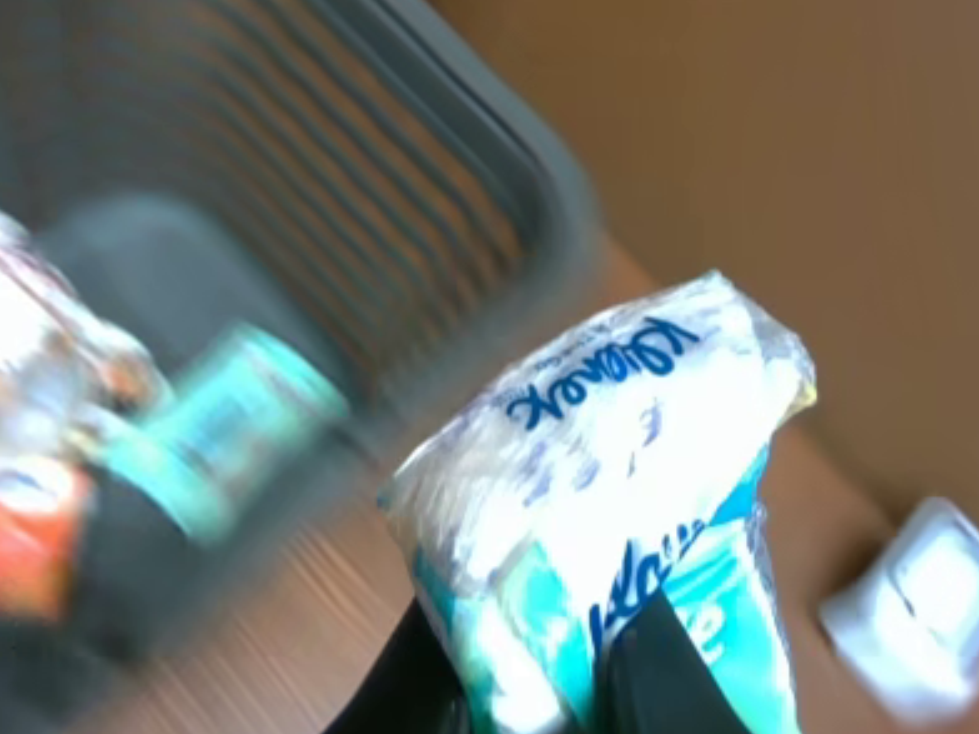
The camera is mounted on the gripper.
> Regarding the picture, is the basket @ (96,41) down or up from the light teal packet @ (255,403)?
up
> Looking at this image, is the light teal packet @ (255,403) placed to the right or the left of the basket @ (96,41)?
right
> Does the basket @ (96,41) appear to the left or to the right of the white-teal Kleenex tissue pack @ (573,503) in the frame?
left
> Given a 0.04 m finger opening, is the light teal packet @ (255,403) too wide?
yes
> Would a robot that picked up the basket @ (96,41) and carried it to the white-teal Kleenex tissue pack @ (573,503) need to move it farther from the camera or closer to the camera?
closer
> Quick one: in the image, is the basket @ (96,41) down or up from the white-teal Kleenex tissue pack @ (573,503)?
up
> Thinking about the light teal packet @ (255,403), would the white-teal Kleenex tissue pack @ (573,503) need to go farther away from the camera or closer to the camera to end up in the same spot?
farther
